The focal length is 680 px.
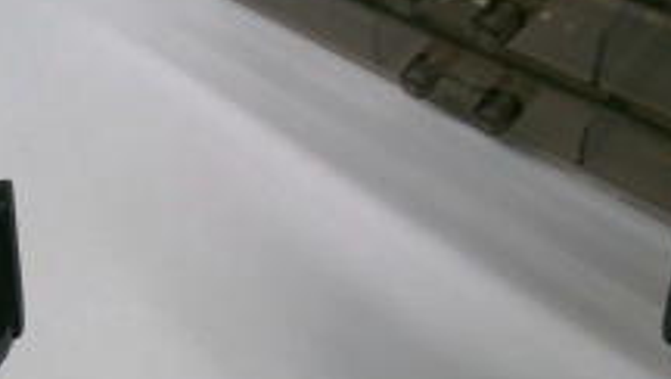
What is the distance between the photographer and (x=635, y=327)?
0.564 ft

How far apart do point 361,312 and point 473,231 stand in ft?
0.126

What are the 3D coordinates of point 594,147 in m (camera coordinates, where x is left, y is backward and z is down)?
(-0.067, -0.182, -0.011)

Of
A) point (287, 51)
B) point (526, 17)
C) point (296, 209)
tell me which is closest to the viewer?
point (526, 17)

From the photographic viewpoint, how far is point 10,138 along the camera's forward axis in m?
0.250

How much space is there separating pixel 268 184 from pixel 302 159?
0.53 inches

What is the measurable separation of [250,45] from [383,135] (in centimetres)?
6.8

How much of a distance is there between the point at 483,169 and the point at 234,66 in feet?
0.323

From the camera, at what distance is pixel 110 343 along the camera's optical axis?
198 mm

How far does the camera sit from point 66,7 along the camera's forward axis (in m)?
0.283

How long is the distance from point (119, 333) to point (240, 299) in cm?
3.9

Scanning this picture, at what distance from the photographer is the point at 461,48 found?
18.7 cm

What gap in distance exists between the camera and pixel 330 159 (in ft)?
0.703

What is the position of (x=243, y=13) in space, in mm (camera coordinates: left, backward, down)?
(36, -256, -68)

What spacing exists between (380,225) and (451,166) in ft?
0.092

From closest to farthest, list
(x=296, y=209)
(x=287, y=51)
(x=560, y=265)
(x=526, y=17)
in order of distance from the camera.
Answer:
(x=526, y=17) < (x=560, y=265) < (x=296, y=209) < (x=287, y=51)

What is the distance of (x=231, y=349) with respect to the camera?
19.0 centimetres

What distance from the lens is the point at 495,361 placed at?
17.4 cm

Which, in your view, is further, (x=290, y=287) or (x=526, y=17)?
(x=290, y=287)

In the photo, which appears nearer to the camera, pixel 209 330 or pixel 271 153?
pixel 209 330

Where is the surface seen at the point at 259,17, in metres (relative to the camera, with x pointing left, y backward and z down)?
(0.029, -0.254, -0.066)

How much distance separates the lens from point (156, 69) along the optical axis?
0.823ft

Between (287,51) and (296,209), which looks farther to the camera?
(287,51)
